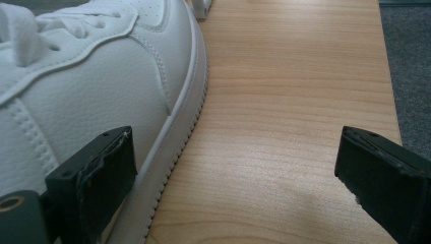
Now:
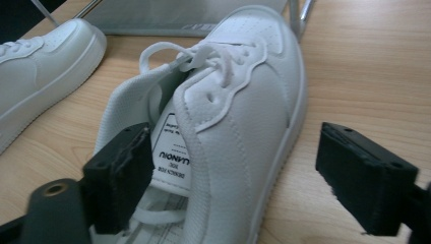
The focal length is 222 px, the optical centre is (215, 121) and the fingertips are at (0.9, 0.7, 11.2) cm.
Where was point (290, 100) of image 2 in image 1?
[167, 81]
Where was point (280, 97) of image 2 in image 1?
[150, 78]
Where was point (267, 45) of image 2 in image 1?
[139, 16]
